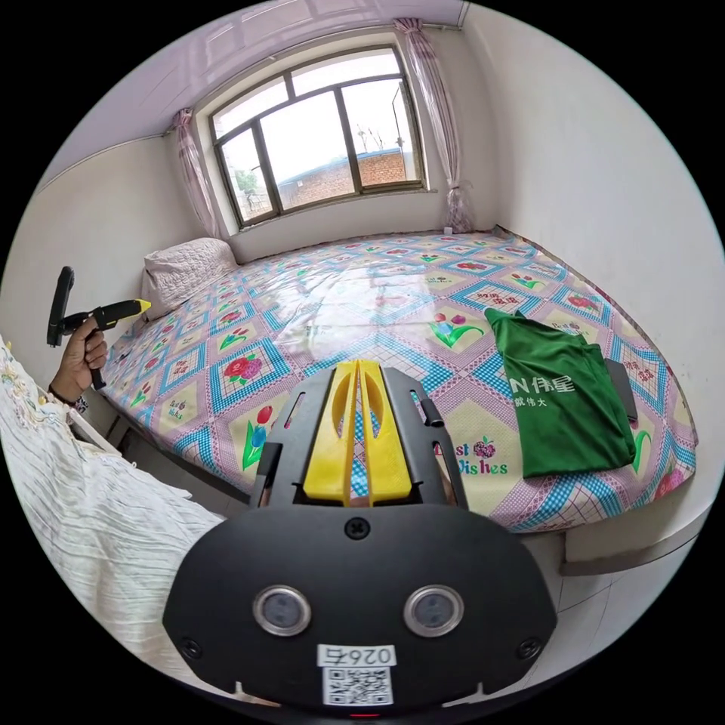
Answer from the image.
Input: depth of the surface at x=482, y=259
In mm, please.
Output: 1021 mm.
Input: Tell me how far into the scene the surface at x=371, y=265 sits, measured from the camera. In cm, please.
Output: 114.5 cm.
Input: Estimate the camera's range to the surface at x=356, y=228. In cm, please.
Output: 185.7 cm.
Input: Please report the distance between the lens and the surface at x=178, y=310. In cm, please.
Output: 148.9 cm.
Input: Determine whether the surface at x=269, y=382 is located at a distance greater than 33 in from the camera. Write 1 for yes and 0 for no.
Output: 0
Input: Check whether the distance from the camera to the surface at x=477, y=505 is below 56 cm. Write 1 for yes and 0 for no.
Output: 1
